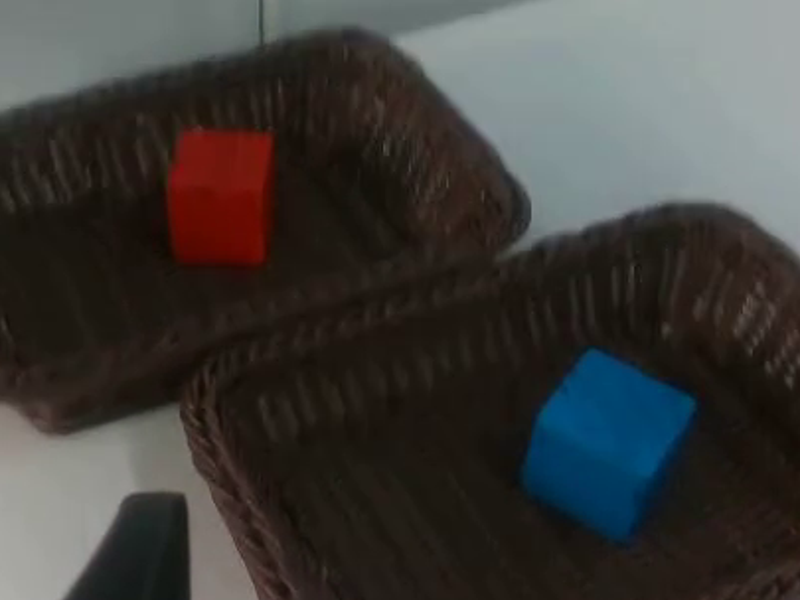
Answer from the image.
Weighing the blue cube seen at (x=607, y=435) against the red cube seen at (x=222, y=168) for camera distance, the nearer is the blue cube.
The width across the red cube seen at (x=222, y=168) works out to 5 centimetres.
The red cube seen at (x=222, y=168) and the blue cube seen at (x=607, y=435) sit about 22 centimetres from each other.
